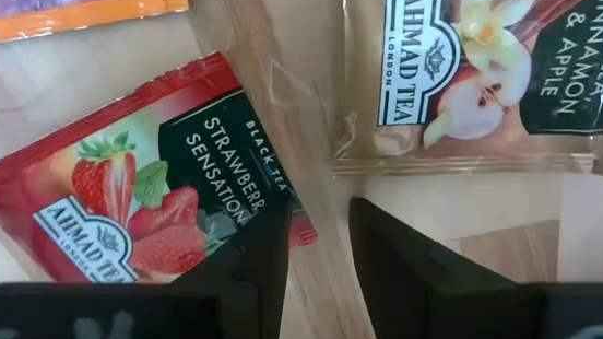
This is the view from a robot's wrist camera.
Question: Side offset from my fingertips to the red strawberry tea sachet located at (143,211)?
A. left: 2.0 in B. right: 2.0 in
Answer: A.

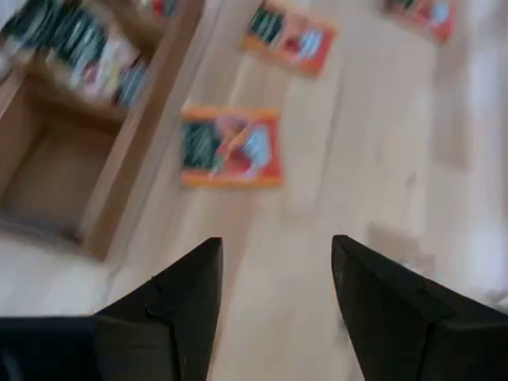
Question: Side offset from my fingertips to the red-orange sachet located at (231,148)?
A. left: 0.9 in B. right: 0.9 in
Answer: A.

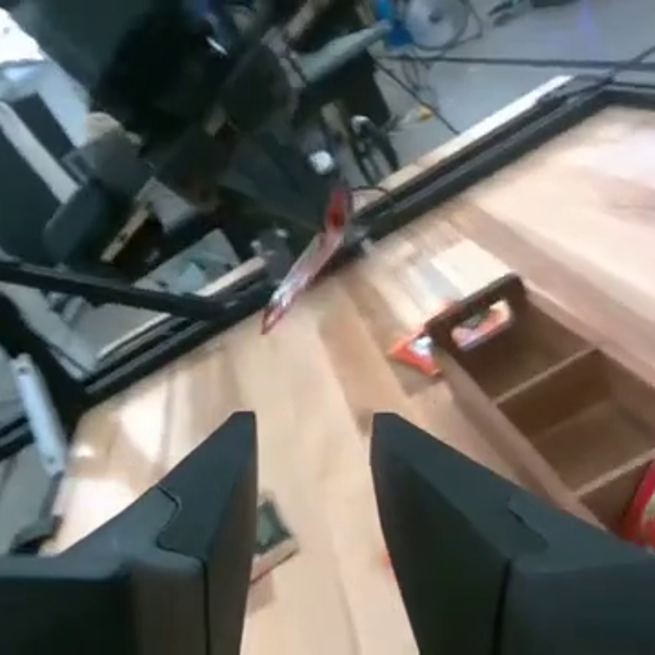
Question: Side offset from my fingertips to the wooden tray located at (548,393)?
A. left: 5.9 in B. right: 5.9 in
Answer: B.

